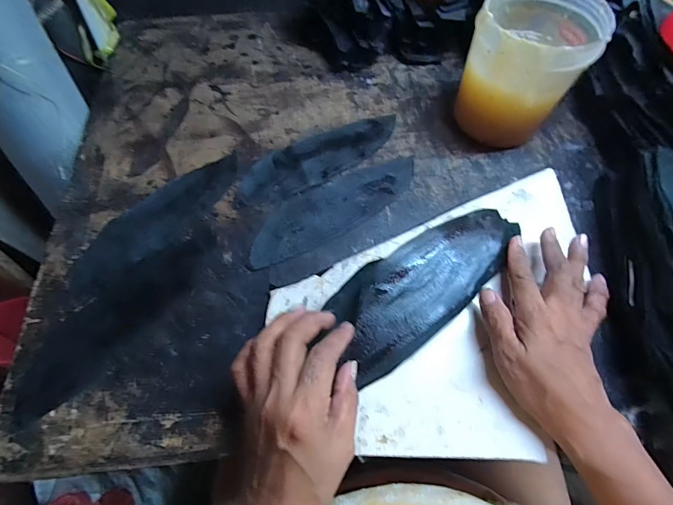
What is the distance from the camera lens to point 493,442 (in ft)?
0.861

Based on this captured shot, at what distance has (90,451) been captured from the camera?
0.917 ft

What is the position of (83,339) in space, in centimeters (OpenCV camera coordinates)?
(-23.0, 7.9, 31.5)

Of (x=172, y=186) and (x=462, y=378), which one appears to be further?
(x=172, y=186)

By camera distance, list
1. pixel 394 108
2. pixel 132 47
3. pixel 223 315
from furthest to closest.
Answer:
1. pixel 132 47
2. pixel 394 108
3. pixel 223 315

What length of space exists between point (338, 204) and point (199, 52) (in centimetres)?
33.8

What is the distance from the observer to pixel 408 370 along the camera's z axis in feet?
0.943

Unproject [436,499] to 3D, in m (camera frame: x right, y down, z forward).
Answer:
(0.074, 0.184, 0.259)

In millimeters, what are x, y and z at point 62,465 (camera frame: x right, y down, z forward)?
(-219, 170, 277)

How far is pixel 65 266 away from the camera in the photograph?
355 millimetres

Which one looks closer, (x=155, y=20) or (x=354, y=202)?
(x=354, y=202)

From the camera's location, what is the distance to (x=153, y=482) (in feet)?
1.941

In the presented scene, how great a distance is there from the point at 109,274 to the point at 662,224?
1.660 feet

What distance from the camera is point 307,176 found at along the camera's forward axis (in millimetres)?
406

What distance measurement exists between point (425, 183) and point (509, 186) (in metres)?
0.088

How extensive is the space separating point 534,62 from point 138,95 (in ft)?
1.571

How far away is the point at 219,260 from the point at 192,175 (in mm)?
124

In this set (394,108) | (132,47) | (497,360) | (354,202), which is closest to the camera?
(497,360)

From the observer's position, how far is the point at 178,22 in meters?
0.544

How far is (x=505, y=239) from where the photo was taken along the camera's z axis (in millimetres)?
320

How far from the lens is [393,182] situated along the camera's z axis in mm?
403

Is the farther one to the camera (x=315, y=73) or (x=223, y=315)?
(x=315, y=73)

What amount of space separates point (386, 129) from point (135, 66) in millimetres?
376
